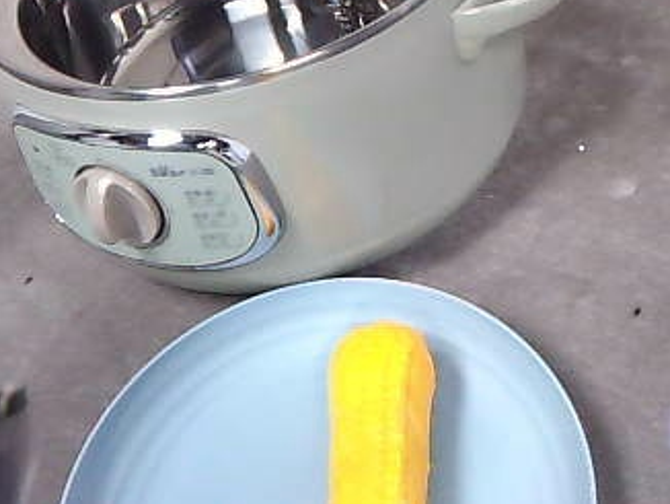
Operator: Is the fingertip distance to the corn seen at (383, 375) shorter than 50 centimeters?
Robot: yes
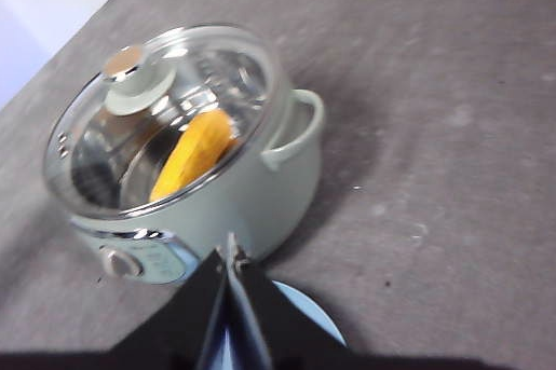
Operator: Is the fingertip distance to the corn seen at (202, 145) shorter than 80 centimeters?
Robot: yes
